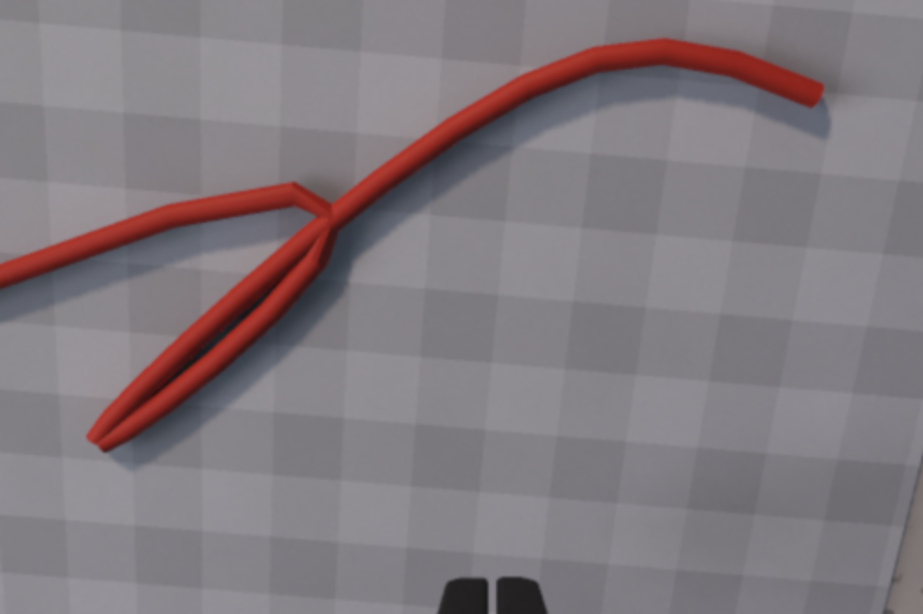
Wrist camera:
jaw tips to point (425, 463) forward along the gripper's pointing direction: 16 millimetres
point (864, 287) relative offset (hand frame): 49 millimetres right, 37 millimetres up, 15 millimetres forward
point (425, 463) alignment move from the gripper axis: 9 millimetres left, 11 millimetres up
